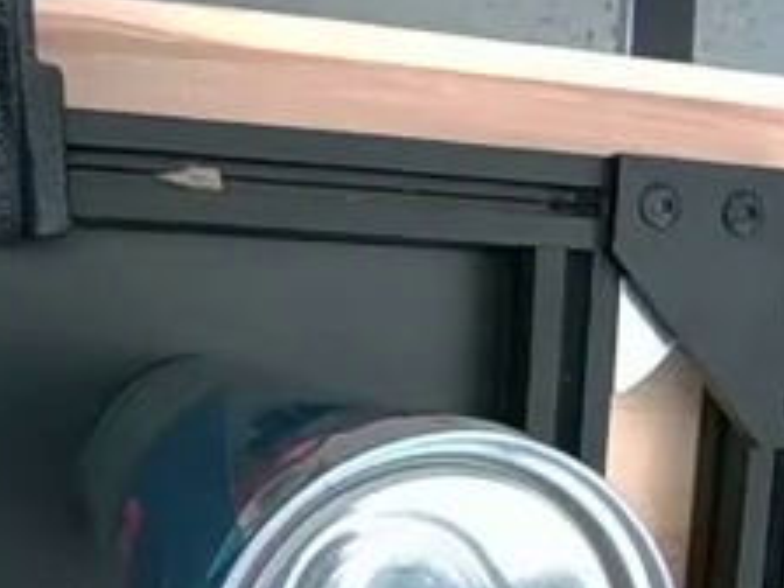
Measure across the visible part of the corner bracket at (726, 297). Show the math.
Actual span ≈ 4.8 cm
Opposite edges: (716, 395), (740, 165)
Span in the image = √((740 - 716)² + (395 - 165)²) = 231 px
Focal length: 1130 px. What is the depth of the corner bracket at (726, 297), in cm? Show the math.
Distance = focal length × actual span / span in the image = 1130 × 4.8 / 231 = 23.5 cm
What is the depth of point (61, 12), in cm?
21.5
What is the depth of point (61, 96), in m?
0.20
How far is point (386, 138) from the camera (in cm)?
21.8
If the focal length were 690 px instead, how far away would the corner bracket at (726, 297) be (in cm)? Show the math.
Distance = focal length × actual span / span in the image = 690 × 4.8 / 231 = 14.3 cm
